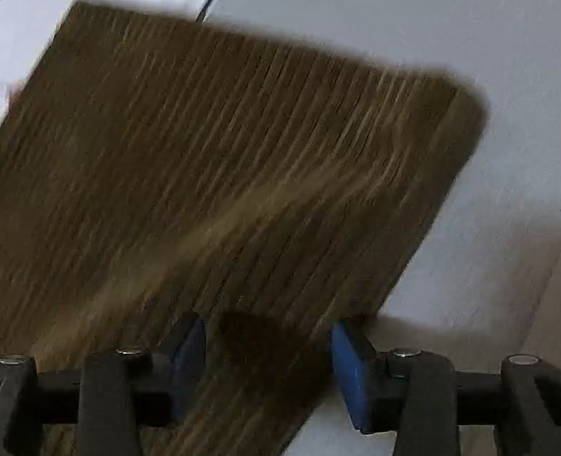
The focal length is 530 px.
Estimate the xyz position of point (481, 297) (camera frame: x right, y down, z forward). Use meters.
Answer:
(0.065, 0.023, 0.162)

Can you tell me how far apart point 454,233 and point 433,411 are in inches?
4.10

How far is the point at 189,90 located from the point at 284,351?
11.5cm

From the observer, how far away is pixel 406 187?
6.81 inches

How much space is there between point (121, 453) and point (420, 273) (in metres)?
0.127

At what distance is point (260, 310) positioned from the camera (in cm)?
15.5

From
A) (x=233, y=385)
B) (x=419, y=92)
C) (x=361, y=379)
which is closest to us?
(x=361, y=379)

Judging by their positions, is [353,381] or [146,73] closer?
[353,381]

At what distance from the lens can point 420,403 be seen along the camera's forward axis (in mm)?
80

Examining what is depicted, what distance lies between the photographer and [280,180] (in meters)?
0.172

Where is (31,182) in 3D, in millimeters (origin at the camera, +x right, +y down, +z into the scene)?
(-106, -18, 208)

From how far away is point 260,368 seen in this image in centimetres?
15.2

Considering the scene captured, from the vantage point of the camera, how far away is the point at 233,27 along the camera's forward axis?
8.88 inches

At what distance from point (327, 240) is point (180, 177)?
60 millimetres

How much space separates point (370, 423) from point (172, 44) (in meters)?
0.192

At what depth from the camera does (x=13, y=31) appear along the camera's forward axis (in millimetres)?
295

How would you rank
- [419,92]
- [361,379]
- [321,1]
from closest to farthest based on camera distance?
[361,379], [419,92], [321,1]

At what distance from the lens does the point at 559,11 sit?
182mm

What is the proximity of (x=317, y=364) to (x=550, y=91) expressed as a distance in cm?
13.0

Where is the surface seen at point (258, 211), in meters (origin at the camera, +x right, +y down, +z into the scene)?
(-0.007, -0.005, 0.165)

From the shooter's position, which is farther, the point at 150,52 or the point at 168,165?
the point at 150,52

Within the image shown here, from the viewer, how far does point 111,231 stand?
0.612ft
